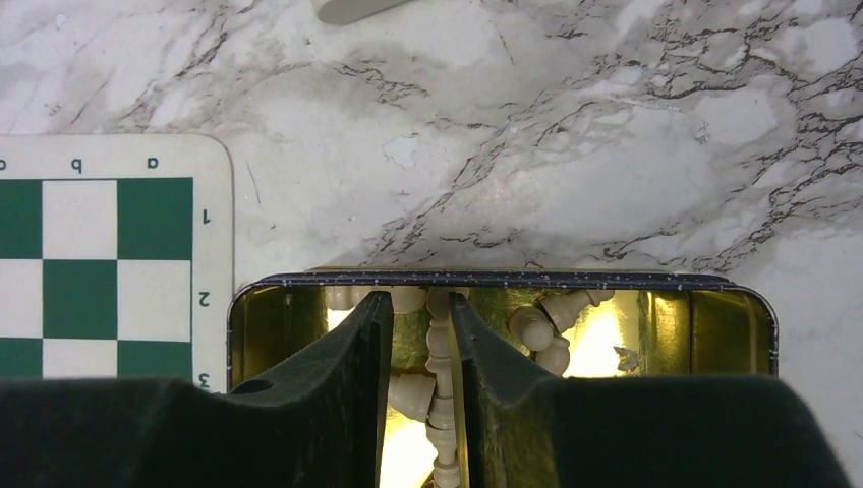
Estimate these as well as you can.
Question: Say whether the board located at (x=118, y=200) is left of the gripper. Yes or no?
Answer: yes

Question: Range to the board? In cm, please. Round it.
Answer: 20 cm

